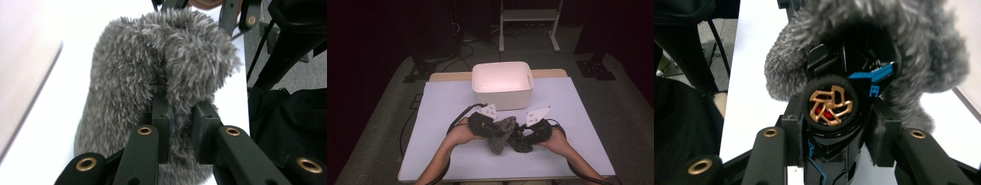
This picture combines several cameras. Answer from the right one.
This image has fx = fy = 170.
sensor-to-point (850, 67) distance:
7.5 cm
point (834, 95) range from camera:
7.3 cm
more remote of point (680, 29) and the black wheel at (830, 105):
point (680, 29)
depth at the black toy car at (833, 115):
7.5 cm
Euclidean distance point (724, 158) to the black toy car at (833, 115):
16.3 cm
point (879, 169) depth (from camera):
16.9 cm
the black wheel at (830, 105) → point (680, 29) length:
40.8 cm
